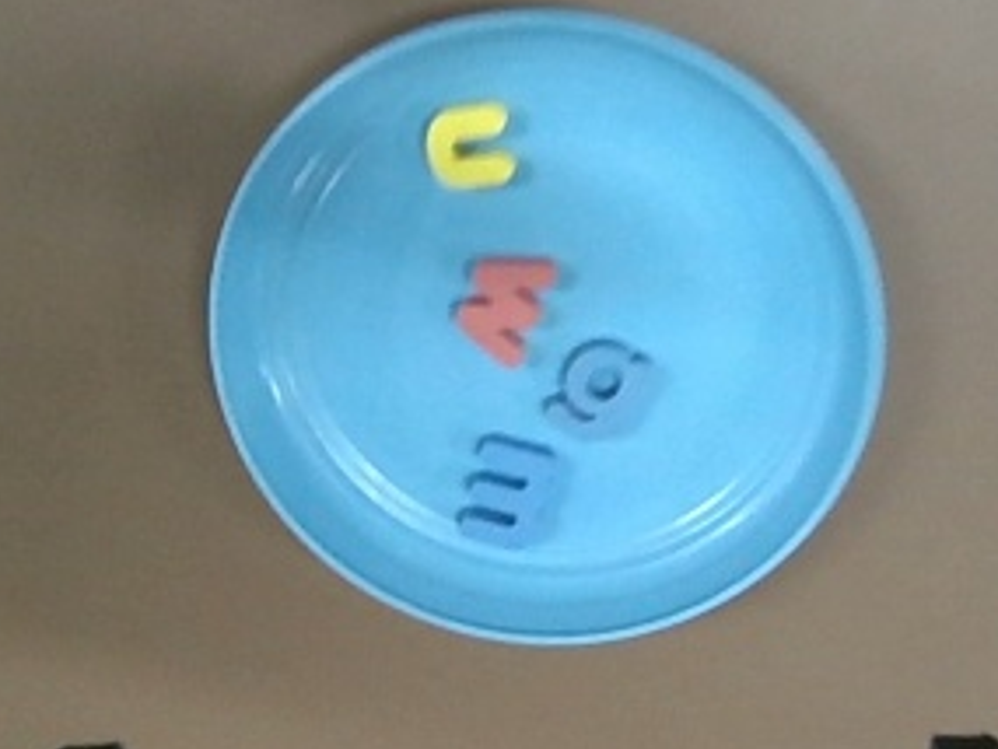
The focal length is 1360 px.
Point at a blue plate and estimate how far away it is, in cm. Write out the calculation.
Location: (551, 330)
Endpoints: (211, 327), (884, 327)
Size in the image = 884 - 211 = 673 px
Actual size ~ 19.7 cm
Distance = focal length * actual size / size in the image = 1360 * 19.7 / 673 = 39.8 cm
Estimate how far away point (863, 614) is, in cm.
44.6
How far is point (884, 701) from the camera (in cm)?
45.6
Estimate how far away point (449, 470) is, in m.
0.430
